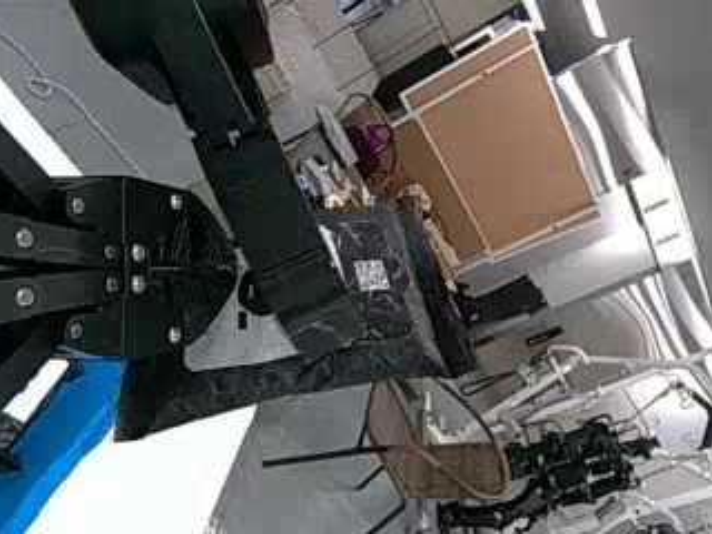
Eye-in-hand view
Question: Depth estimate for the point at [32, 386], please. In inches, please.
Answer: Approx. 16.1 inches

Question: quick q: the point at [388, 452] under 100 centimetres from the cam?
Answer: No

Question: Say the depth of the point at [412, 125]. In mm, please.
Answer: Approx. 3248 millimetres

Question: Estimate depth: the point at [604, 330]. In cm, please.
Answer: Approx. 453.7 centimetres

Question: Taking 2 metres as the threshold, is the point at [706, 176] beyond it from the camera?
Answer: Yes

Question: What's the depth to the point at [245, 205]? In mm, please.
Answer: Approx. 258 millimetres

